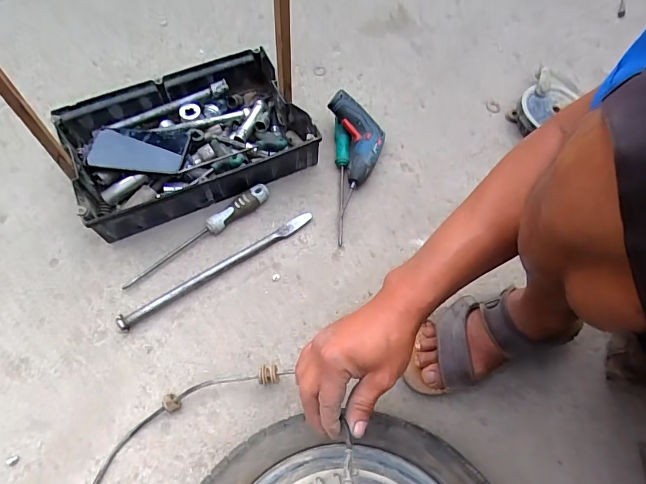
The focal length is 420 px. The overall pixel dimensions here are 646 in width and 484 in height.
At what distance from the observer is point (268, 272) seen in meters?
0.625

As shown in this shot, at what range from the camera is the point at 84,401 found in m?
0.537

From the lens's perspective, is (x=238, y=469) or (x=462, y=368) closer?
(x=238, y=469)

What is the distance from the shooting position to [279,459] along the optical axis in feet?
1.504

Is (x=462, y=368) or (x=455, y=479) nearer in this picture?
(x=455, y=479)

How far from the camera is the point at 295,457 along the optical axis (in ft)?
1.520

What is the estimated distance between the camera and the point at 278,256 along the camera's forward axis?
2.084 feet

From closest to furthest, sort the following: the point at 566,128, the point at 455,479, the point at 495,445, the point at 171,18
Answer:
the point at 566,128, the point at 455,479, the point at 495,445, the point at 171,18

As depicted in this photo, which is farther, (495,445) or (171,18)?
(171,18)

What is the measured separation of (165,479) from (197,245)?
1.017 ft

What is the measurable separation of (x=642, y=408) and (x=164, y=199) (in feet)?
2.313

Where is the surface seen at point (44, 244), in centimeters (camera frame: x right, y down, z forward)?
(-41.3, 0.4, 61.8)

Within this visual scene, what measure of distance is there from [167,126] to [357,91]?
0.336m

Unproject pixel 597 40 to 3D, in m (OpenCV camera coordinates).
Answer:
(0.548, -0.403, 0.835)

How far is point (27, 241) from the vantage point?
2.026ft

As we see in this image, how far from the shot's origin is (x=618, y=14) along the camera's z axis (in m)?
0.829

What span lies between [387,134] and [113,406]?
0.584 m

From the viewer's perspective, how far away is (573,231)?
206mm

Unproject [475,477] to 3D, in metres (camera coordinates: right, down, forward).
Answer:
(0.161, 0.249, 0.440)

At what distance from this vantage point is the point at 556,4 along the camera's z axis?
2.567ft

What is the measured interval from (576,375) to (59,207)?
793 millimetres

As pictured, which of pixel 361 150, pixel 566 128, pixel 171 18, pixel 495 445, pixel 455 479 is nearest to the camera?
pixel 566 128

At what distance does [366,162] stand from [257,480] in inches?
18.22
